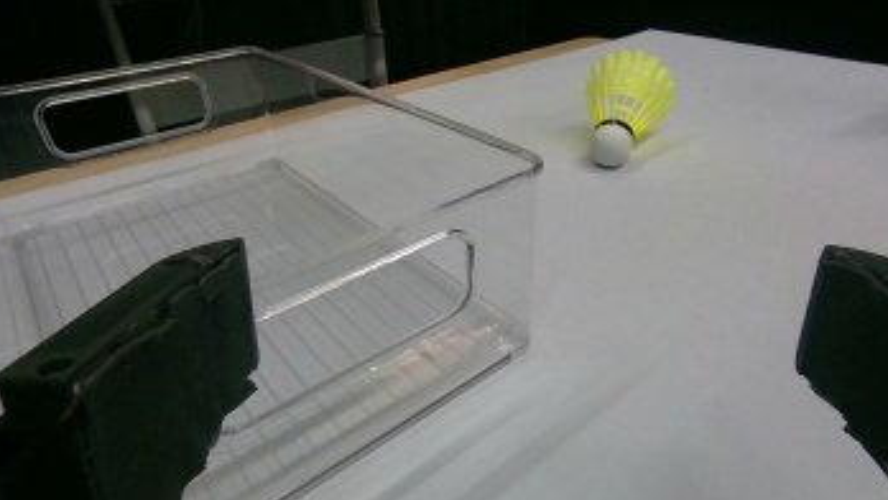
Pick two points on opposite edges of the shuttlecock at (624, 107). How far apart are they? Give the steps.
True size ≈ 5.2 cm
Opposite edges: (590, 78), (648, 128)
Apparent size = √((648 − 590)² + (128 − 78)²) = 77 px
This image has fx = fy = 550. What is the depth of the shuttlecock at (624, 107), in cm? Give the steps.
Distance from the camera = focal length × true size ÷ apparent size = 550 × 5.2 ÷ 77 = 37.1 cm
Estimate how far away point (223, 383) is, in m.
0.08
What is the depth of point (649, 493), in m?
0.16
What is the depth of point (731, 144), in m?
0.39
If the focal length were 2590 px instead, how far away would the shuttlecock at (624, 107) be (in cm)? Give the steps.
Distance from the camera = focal length × true size ÷ apparent size = 2590 × 5.2 ÷ 77 = 174.9 cm
